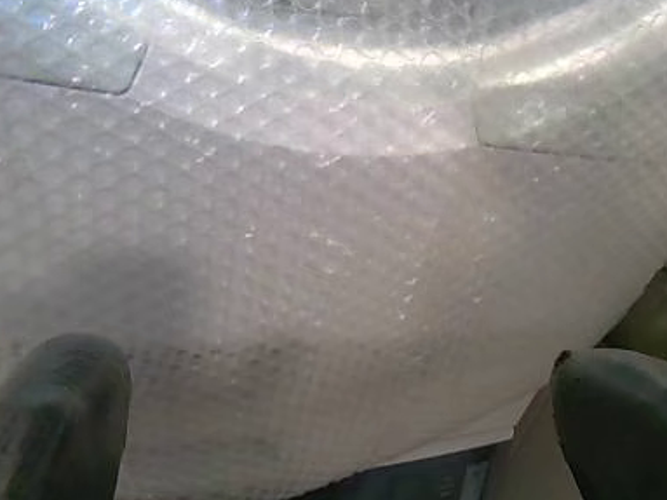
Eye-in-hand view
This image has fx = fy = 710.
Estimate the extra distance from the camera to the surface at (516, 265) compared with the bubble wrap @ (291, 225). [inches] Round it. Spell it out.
Three inches.

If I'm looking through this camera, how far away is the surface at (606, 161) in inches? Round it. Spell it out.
Thirteen inches.

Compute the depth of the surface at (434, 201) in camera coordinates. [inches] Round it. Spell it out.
Twelve inches.

